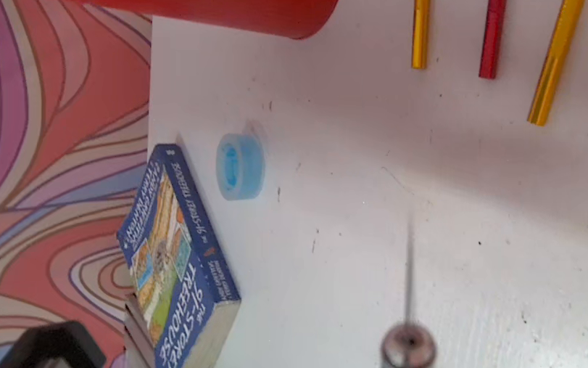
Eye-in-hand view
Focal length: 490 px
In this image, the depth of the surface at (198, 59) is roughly 51.6 cm.
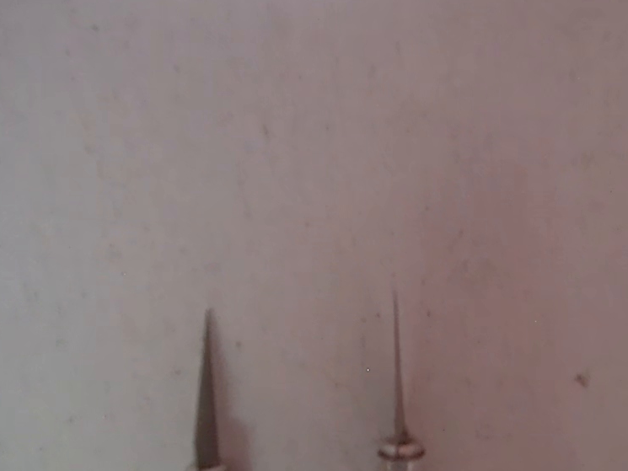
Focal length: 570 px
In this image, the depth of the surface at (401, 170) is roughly 9.1 cm.
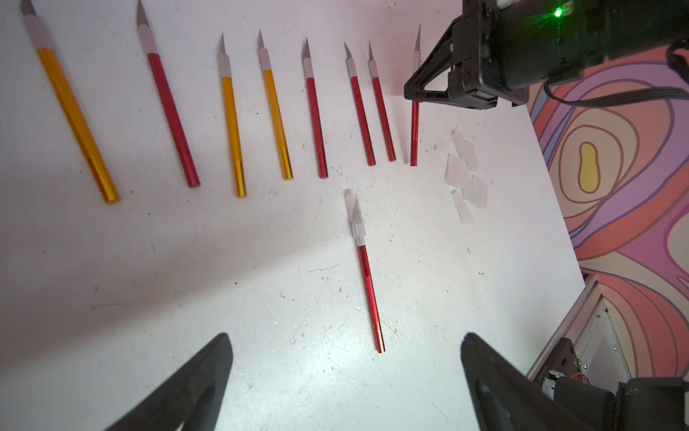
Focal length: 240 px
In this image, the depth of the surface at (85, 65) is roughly 15.7 cm.
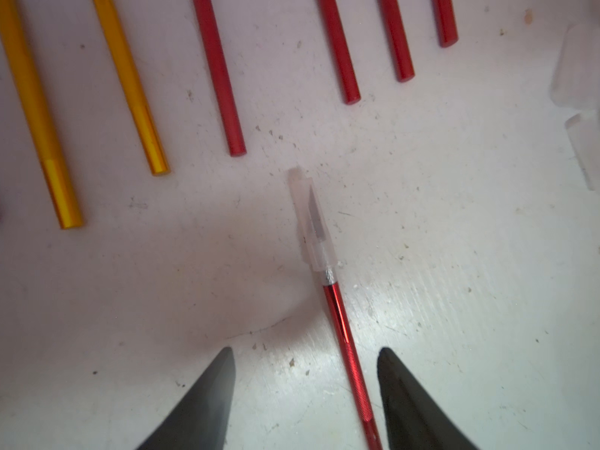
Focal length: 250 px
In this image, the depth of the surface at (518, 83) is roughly 13.5 cm.
